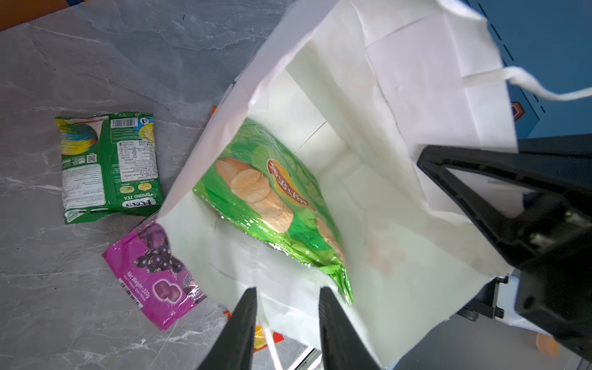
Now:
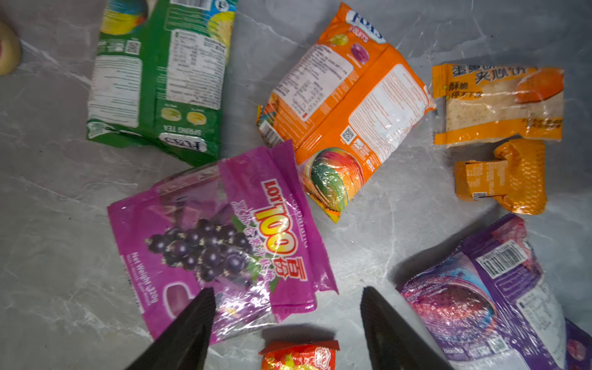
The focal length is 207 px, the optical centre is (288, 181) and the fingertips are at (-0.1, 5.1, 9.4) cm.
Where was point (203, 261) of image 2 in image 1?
[172, 261]
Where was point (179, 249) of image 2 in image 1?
[156, 260]
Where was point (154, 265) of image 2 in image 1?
[142, 275]
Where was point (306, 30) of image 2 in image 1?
[199, 120]
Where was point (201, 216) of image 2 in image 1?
[164, 237]
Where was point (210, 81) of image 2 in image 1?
[148, 163]
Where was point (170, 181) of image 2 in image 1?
[138, 226]
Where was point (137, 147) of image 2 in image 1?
[106, 217]
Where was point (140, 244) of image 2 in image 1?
[130, 265]
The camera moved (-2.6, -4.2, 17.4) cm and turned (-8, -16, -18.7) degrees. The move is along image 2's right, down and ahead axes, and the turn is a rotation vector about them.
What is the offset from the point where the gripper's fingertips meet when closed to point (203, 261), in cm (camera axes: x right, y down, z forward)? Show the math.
Same point in image 1: (172, 261)
Lens distortion: small
With the camera's turn undone = (172, 261) rotated by (8, 16, 18.7) degrees = (229, 196)
Parallax in y = 196 - 261 = -65 px
Pixels from centre = 196 - 181 = 15 px
Depth = (focal length * move down - pixels from centre * move ahead) / parallax = (207 * (-4.2) - 15 * 17.4) / (-65) = (-869.4 - 261) / (-65) = -1130.4 / (-65) = 17.4 cm
Right of the camera ~ -7.1 cm
Down from the camera ~ 6.2 cm
From the fingertips = (right, down, depth) - fingertips = (-7.1, 6.2, 17.4) - (-0.1, 5.1, 9.4) = (-7.0, 1.1, 8.0) cm
Between the fingers? no
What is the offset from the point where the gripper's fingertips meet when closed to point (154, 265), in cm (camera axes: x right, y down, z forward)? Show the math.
Same point in image 1: (142, 275)
Lens distortion: small
With the camera's turn undone = (142, 275) rotated by (8, 16, 18.7) degrees = (205, 198)
Parallax in y = 198 - 265 = -67 px
Pixels from centre = 198 - 181 = 17 px
Depth = (focal length * move down - pixels from centre * move ahead) / parallax = (207 * (-4.2) - 17 * 17.4) / (-67) = (-869.4 - 295.8) / (-67) = -1165.2 / (-67) = 17.4 cm
Right of the camera ~ -11.3 cm
Down from the camera ~ 6.6 cm
From the fingertips = (right, down, depth) - fingertips = (-11.3, 6.6, 17.4) - (-0.1, 5.1, 9.4) = (-11.2, 1.5, 8.0) cm
Between the fingers? no
